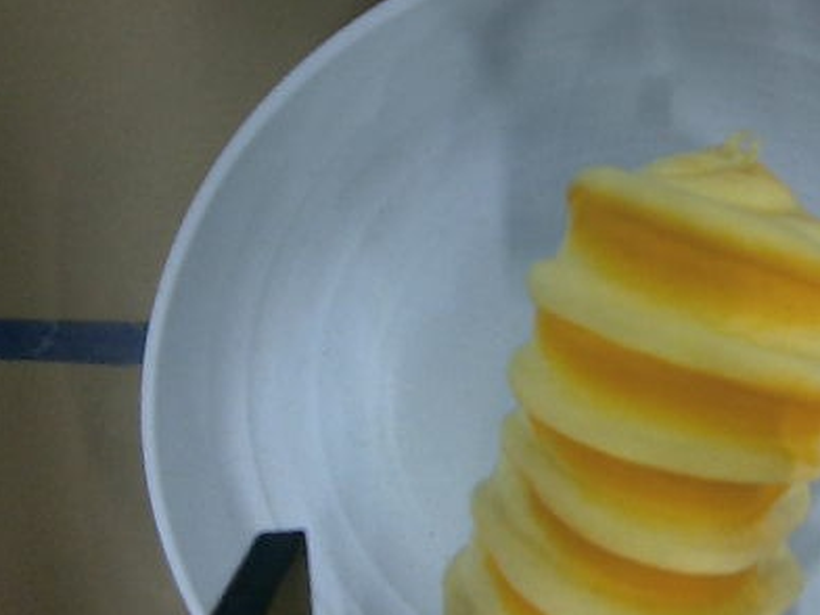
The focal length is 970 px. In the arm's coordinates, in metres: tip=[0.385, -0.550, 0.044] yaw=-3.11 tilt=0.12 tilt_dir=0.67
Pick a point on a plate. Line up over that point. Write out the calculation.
Plate: at (339, 321)
Spot straight below the gripper: (599, 540)
Gap right in the picture ≈ -0.055 m
Gap up in the picture ≈ 0.025 m
Picture right, in the arm's axes = (cos(yaw), sin(yaw)) = (cos(-3.11), sin(-3.11)) = (-1.000, -0.032)
Picture up, in the arm's axes = (-sin(yaw), cos(yaw)) = (0.032, -1.000)
Move = gap right × picture right + gap up × picture up = -0.055 × (-1.000, -0.032) + 0.025 × (0.032, -1.000) = (0.056, -0.023) m
Goal = tip + move = (0.385, -0.550) + (0.056, -0.023) = (0.441, -0.573) m
Length of the move = √(0.056² + (-0.023)²) = 0.061 m
Lined up to begin with (within 0.02 m)? 0.061 ≥ 0.02, so no
